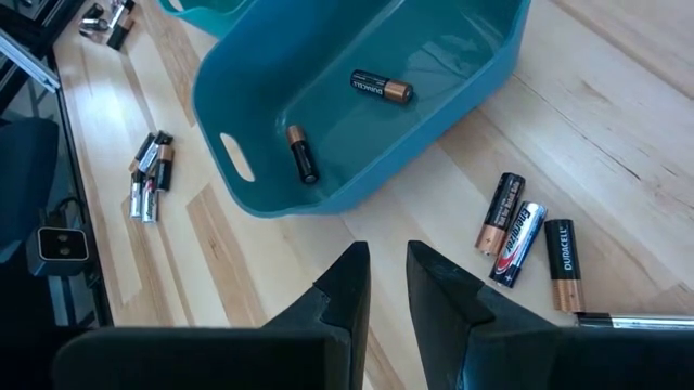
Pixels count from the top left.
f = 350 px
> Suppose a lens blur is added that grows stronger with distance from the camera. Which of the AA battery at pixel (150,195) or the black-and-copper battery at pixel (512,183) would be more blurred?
the AA battery
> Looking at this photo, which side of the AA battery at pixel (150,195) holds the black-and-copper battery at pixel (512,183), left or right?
right
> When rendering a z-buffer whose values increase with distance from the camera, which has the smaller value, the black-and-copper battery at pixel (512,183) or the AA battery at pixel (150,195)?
the black-and-copper battery
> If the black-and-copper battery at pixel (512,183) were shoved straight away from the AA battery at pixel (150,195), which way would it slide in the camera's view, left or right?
right
